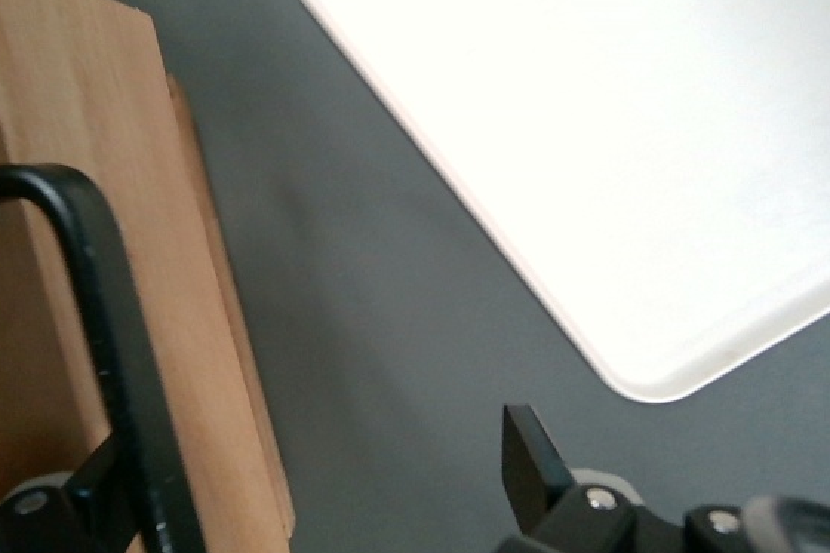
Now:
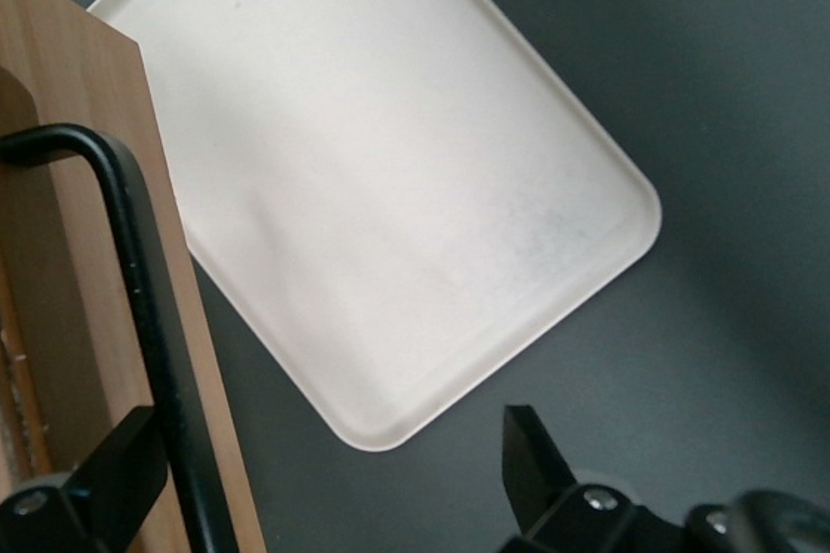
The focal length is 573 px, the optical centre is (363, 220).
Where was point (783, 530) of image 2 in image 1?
on the gripper
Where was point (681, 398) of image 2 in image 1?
out of view
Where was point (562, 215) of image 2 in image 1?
out of view
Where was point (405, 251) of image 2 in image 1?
[702, 179]
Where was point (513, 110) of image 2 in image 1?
out of view
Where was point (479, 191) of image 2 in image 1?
[805, 107]
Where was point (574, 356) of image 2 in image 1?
out of view
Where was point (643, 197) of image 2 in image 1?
out of view
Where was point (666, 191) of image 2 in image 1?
out of view
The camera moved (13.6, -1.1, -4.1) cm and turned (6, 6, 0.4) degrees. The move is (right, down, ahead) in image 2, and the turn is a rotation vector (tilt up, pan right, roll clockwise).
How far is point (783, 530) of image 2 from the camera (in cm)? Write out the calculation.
In image 1: it moves with the camera, so can't triangulate
Depth ~ 8.7 cm
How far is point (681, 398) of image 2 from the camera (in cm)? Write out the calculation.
In image 1: out of view, so can't triangulate
Depth ~ 38.1 cm
